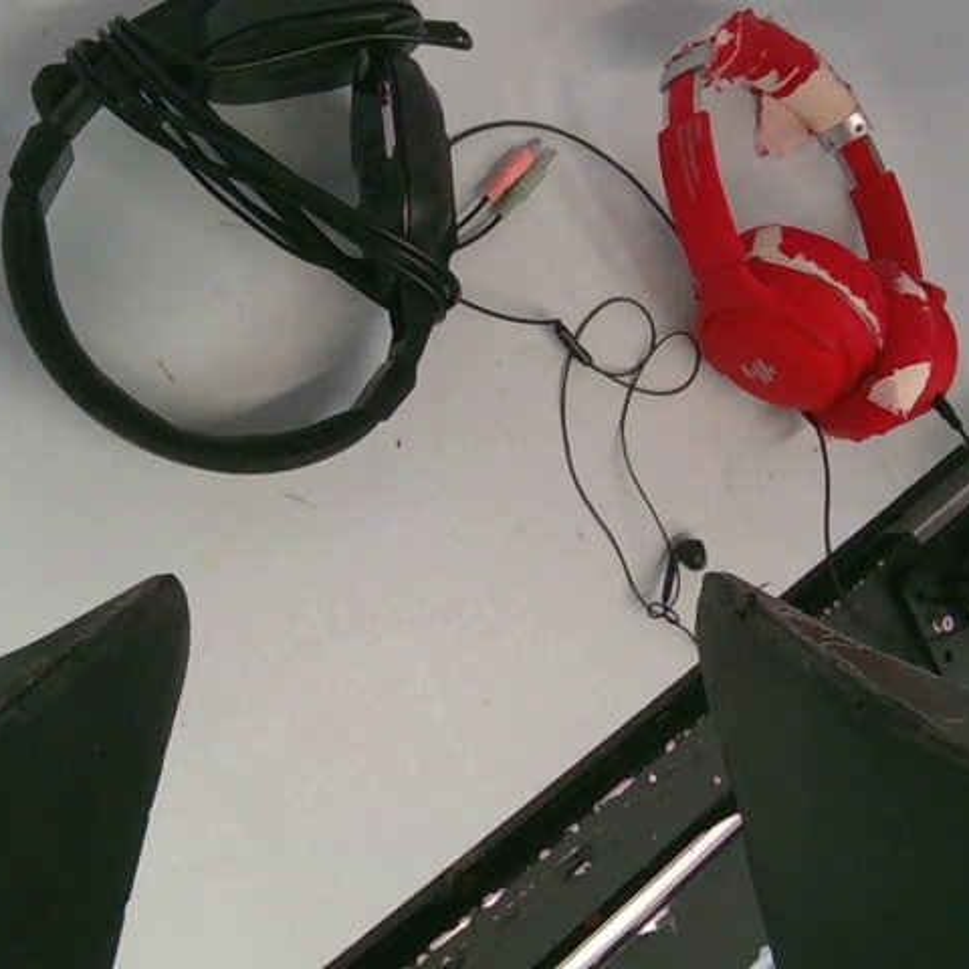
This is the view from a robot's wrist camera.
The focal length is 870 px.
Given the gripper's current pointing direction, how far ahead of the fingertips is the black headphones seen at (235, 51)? Roughly 0.231 metres.
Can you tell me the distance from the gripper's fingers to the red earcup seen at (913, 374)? About 0.320 metres straight-line.
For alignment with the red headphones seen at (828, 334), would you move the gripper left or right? My answer: right.
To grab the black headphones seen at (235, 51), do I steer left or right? Left, that's it.
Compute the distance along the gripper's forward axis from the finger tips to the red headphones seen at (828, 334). I'd say 0.209 metres.
